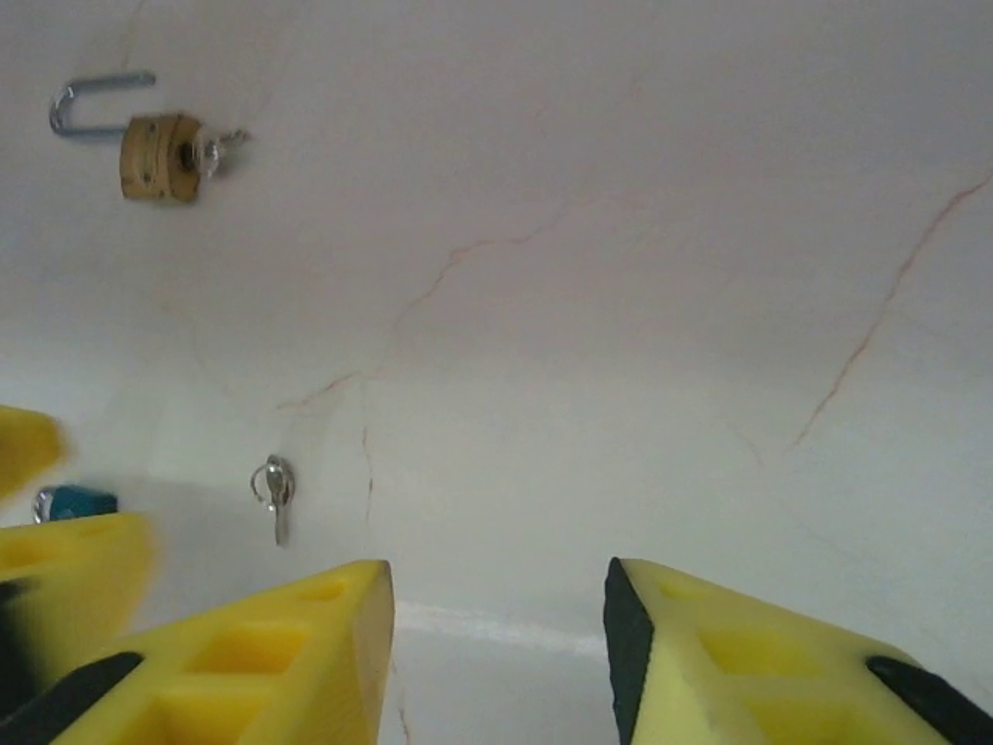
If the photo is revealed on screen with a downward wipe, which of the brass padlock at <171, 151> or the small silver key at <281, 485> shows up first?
The brass padlock
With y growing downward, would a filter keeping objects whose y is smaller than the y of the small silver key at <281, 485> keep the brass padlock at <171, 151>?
Yes
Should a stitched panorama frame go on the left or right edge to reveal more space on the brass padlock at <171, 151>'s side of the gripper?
Left
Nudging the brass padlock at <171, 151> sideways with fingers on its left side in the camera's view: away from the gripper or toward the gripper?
Toward the gripper
